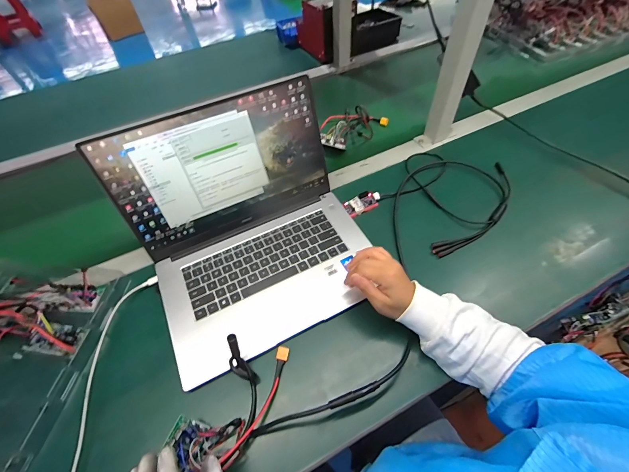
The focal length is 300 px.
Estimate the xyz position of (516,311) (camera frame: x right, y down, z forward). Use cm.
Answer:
(31.1, 11.7, 46.8)

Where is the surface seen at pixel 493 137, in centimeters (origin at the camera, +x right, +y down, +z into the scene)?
(43.8, -24.1, 74.1)

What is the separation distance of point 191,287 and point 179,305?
0.03m

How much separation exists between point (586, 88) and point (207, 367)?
4.920 feet

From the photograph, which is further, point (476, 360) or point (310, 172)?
point (310, 172)

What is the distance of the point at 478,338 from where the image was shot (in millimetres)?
390

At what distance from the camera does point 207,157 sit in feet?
1.62

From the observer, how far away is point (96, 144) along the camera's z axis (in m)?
0.42

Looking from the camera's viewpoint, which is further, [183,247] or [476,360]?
[183,247]

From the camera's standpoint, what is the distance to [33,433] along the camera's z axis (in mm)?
398

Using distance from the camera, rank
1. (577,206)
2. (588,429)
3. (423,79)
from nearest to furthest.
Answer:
(588,429), (577,206), (423,79)

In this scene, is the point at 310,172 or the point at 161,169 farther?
the point at 310,172

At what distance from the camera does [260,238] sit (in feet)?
1.83

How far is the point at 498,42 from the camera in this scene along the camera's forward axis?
1.03 metres

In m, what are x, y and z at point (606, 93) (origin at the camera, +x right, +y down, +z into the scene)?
(1.078, -0.525, 1.121)

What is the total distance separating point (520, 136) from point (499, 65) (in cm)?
44.7

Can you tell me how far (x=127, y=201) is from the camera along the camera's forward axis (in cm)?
47.3

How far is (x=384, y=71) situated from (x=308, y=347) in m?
0.88

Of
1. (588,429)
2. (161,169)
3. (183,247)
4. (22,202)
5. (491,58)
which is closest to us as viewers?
(588,429)

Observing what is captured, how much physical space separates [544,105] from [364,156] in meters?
0.98

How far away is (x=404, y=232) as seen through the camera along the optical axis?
1.850ft

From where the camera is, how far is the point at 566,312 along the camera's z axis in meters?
0.62

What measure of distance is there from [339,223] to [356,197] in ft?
0.23
